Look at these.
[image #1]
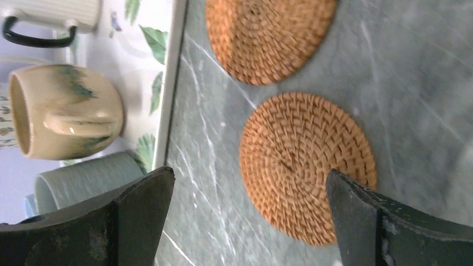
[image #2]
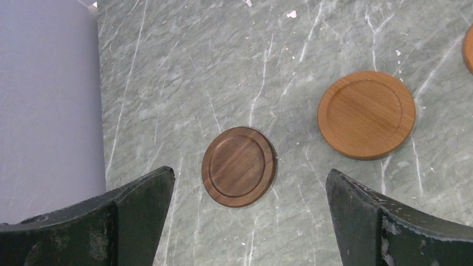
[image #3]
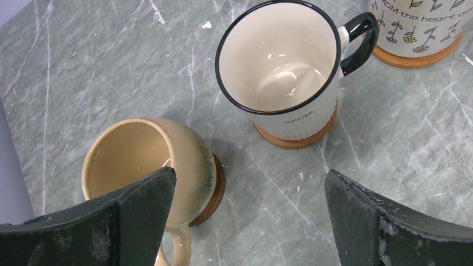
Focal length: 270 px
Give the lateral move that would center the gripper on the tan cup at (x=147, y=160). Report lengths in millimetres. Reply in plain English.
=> The side offset from the fingertips to the tan cup at (x=147, y=160) works out to 107mm to the left.
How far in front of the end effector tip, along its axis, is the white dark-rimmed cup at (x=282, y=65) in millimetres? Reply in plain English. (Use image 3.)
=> Along where the gripper points, the separation between its tips and the white dark-rimmed cup at (x=282, y=65) is 125mm.
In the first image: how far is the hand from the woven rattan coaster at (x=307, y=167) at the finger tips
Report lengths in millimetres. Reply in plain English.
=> From the end effector fingertips to the woven rattan coaster at (x=307, y=167) it is 39mm.
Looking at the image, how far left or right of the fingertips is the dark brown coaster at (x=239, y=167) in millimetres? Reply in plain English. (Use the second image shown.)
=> The left/right displacement of the dark brown coaster at (x=239, y=167) relative to the tool tip is 17mm to the left.
